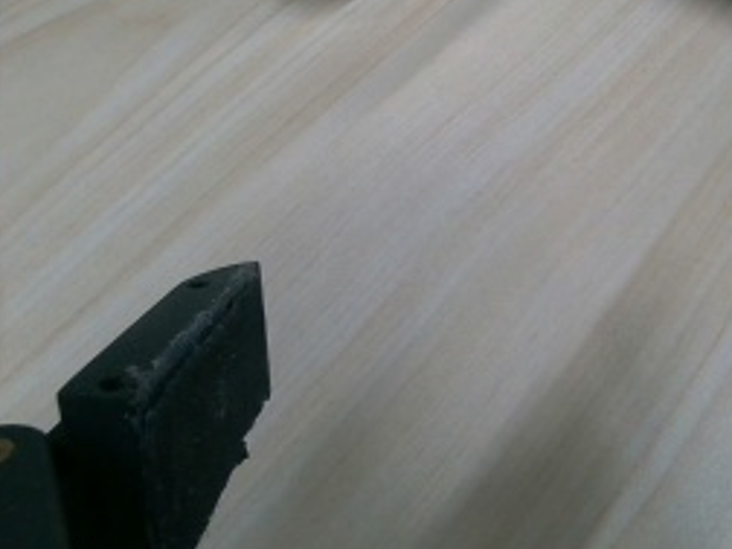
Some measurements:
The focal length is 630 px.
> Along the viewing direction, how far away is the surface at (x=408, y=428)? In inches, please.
I'd say 4.9 inches.
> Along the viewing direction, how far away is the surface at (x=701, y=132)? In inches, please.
I'd say 5.9 inches.
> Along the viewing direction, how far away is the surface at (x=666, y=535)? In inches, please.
I'd say 4.5 inches.
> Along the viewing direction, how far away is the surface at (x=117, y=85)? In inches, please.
I'd say 6.4 inches.
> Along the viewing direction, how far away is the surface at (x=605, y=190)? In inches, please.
I'd say 5.7 inches.
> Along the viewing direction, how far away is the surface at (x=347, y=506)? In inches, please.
I'd say 4.7 inches.
